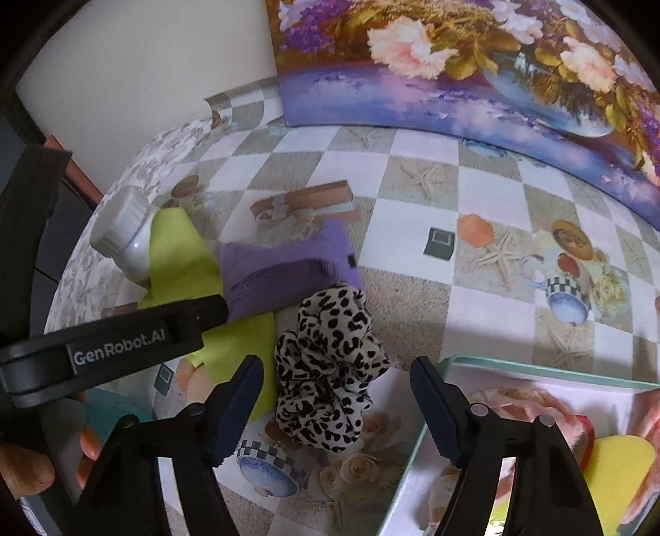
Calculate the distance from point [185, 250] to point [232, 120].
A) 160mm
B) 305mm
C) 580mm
B

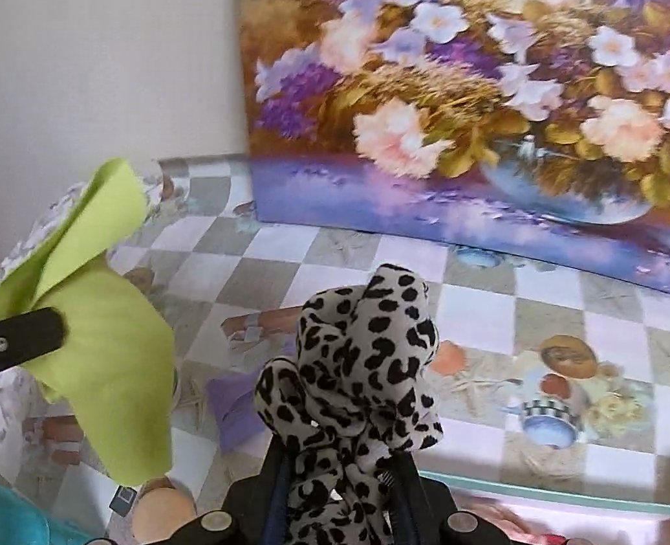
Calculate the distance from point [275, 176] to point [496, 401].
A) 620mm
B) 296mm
B

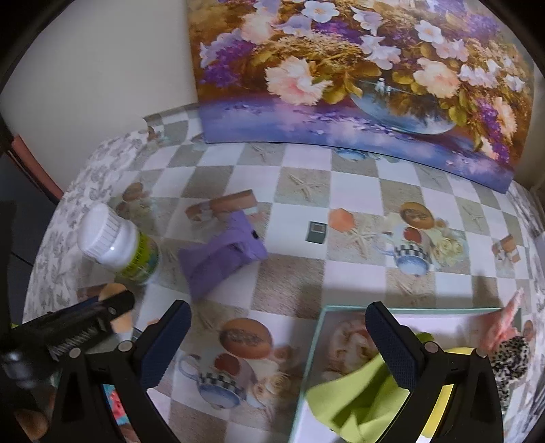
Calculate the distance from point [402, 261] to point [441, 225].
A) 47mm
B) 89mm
B

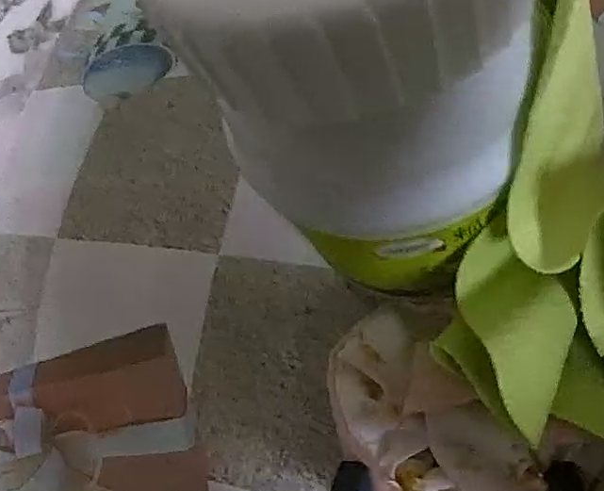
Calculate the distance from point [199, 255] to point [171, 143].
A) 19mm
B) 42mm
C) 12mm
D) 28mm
B

